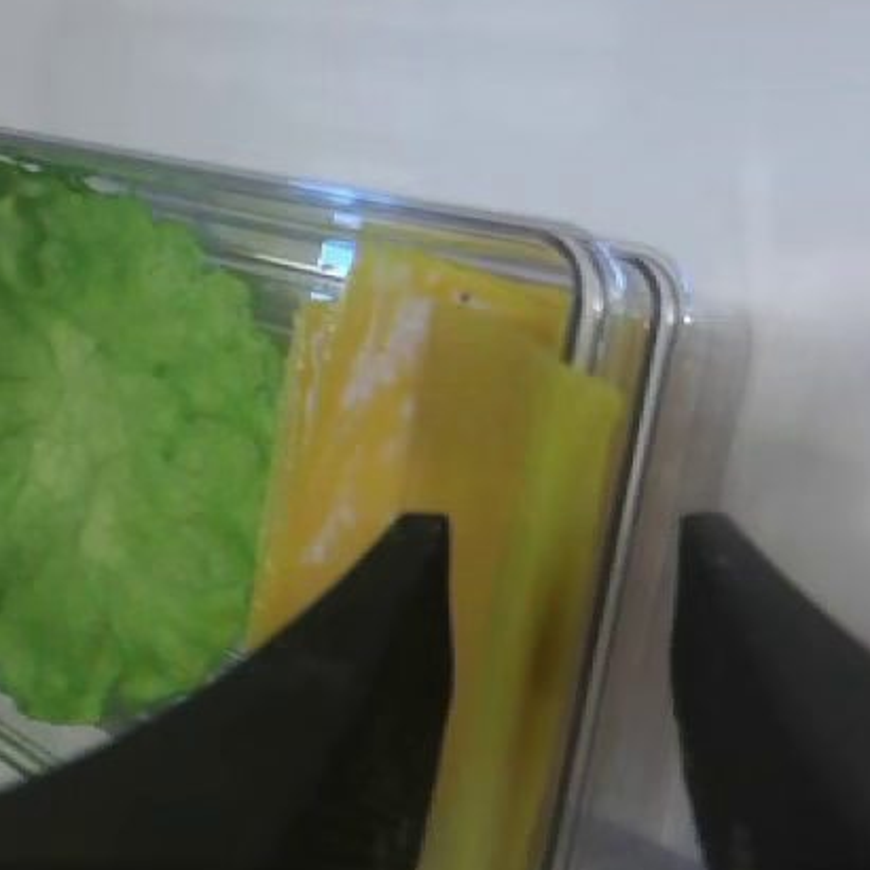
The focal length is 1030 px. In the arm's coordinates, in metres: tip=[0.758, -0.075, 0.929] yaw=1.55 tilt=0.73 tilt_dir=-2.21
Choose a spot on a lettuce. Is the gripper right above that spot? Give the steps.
Lettuce: at (81, 377)
Where the gripper would land: (827, 572)
Error right in the picture ≈ -0.158 m
Error up in the picture ≈ 0.036 m
Picture right, in the arm's axes = (cos(yaw), sin(yaw)) = (cos(1.55), sin(1.55)) = (0.021, 1.000)
Picture up, in the arm's axes = (-sin(yaw), cos(yaw)) = (-1.000, 0.021)
Move = error right * picture right + error up * picture up = -0.158 * (0.021, 1.000) + 0.036 * (-1.000, 0.021) = (-0.039, -0.157) m
Goal = tip + move = (0.758, -0.075) + (-0.039, -0.157) = (0.719, -0.232) m
Distance to move = sqrt((-0.039)^2 + (-0.157)^2) = 0.162 m
Lined up (within 0.02 m)? 0.162 >= 0.02, so no
